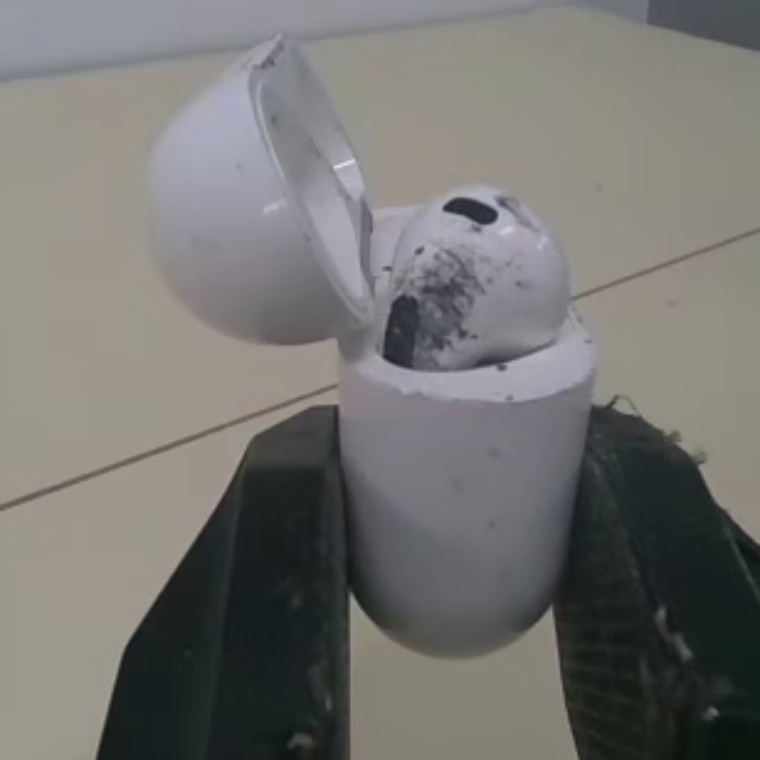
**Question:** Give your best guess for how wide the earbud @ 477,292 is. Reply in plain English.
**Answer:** roughly 1.4cm

